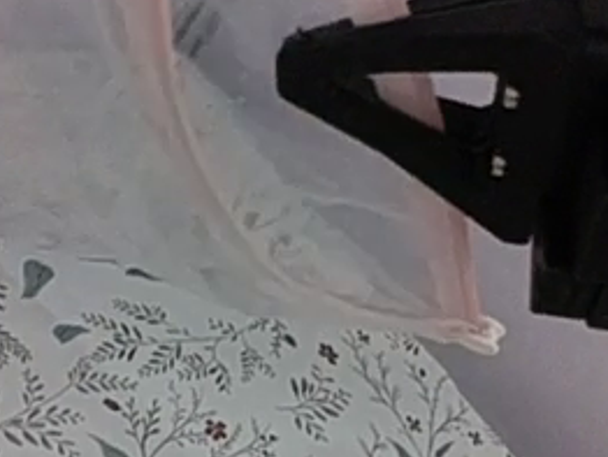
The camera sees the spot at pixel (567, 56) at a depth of 16.5 centimeters.
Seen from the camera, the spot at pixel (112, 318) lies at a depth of 44.7 centimeters.
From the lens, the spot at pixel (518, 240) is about 20.2 centimeters away.
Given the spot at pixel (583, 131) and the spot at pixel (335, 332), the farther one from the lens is the spot at pixel (335, 332).
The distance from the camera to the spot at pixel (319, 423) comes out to 48.8 centimeters.
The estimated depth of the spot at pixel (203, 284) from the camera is 50.6 centimeters.
